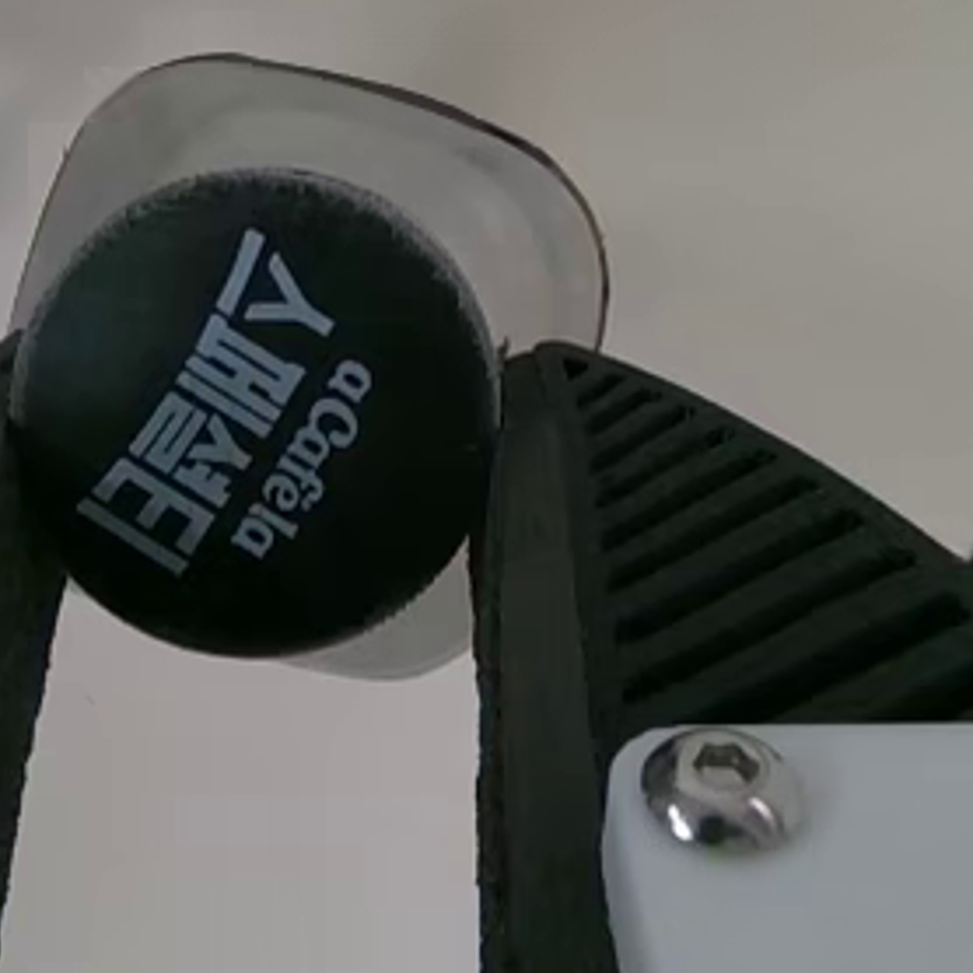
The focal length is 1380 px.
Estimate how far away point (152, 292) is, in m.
0.107
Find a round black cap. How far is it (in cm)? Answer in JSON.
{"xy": [260, 362], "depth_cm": 10.6}
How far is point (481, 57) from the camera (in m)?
0.340
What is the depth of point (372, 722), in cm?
31.2
